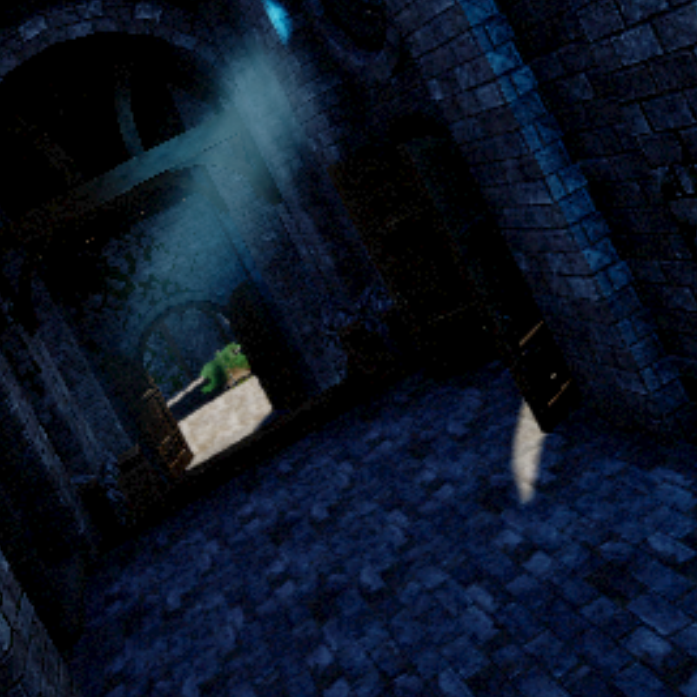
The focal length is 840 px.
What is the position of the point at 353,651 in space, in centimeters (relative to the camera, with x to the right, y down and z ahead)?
(-2, 190, 581)

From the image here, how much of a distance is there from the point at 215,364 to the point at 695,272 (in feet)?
82.2

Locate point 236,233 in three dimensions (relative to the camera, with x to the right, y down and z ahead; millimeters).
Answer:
(-2963, -3025, 20985)

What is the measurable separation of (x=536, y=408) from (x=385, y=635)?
2.36m

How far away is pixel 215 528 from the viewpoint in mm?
8680

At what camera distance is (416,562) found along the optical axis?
6.44m

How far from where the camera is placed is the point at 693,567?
16.8 ft

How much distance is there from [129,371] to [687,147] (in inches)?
698

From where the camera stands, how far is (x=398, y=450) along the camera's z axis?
27.5 ft

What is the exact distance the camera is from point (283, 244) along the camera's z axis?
18507 millimetres

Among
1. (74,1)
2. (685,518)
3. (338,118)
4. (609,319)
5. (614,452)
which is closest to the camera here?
(685,518)

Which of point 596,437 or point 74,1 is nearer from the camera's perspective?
point 596,437

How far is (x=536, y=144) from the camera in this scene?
5.69 meters

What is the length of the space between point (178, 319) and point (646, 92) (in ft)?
141

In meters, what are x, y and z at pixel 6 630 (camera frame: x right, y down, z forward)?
(-2.17, 1.73, 5.31)

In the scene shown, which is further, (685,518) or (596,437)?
(596,437)

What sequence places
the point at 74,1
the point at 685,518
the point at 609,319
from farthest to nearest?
the point at 74,1 → the point at 609,319 → the point at 685,518

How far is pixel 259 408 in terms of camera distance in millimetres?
23286

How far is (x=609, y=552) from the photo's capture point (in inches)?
220

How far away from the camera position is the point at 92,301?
20612 mm

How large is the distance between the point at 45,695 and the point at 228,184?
13.8 meters

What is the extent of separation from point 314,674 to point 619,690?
2.00 metres
